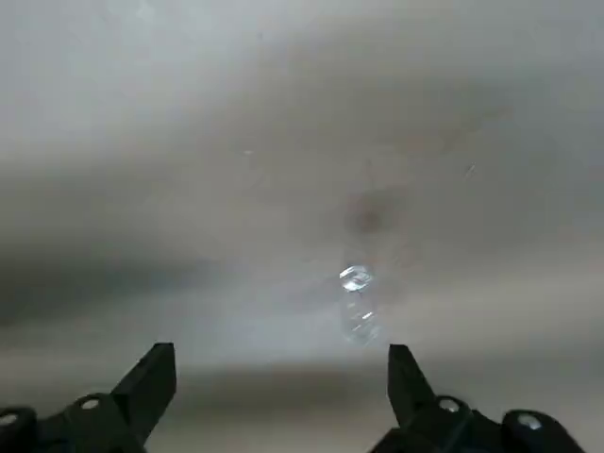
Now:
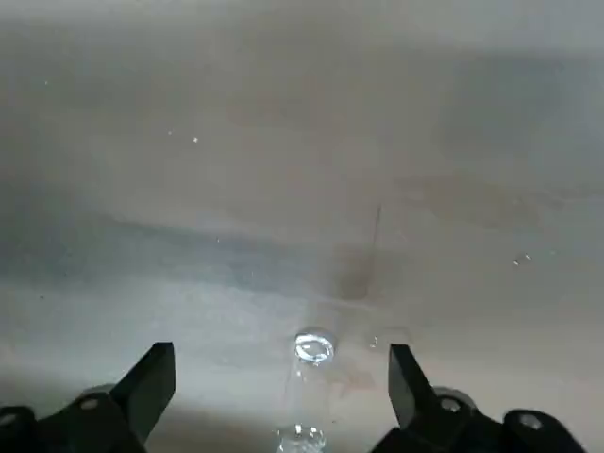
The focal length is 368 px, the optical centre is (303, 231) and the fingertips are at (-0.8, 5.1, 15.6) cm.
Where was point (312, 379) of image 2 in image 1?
[361, 306]
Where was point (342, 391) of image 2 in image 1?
[386, 310]
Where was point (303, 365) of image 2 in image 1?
[350, 295]
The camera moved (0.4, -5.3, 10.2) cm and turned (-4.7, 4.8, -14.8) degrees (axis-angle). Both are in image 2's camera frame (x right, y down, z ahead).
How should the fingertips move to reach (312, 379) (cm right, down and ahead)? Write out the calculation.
Match in image 1: (361, 306)
Lens distortion: small
With the camera's turn undone = (361, 306) rotated by (4.7, -4.8, 14.8) degrees = (313, 283)
Shift in y = 283 - 379 = -96 px
Pixels from centre = 283 - 231 = 52 px
Depth = (focal length * move down - pixels from centre * move ahead) / shift = (368 * (-5.3) - 52 * 10.2) / (-96) = (-1950.4 - 530.4) / (-96) = -2480.8 / (-96) = 25.8 cm
Right of the camera = (x - centre x) * depth / focal length = (312 - 303) * 25.8 / 368 = 0.6 cm
Down from the camera = (y - centre y) * depth / focal length = (379 - 231) * 25.8 / 368 = 10.4 cm
From the fingertips = (right, down, depth) - fingertips = (0.6, 10.4, 25.8) - (-0.8, 5.1, 15.6) = (1.4, 5.3, 10.2) cm
Is that point where the fingertips would close? no
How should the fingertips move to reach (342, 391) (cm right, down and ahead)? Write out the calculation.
Match in image 1: (386, 310)
Lens distortion: small
With the camera's turn undone = (386, 310) rotated by (4.7, -4.8, 14.8) degrees = (335, 292)
Shift in y = 292 - 391 = -99 px
Pixels from centre = 292 - 231 = 61 px
Depth = (focal length * move down - pixels from centre * move ahead) / shift = (368 * (-5.3) - 61 * 10.2) / (-99) = (-1950.4 - 622.2) / (-99) = -2572.6 / (-99) = 26.0 cm
Right of the camera = (x - centre x) * depth / focal length = (342 - 303) * 26.0 / 368 = 2.8 cm
Down from the camera = (y - centre y) * depth / focal length = (391 - 231) * 26.0 / 368 = 11.3 cm
From the fingertips = (right, down, depth) - fingertips = (2.8, 11.3, 26.0) - (-0.8, 5.1, 15.6) = (3.6, 6.2, 10.4) cm
Is that point where the fingertips would close? no
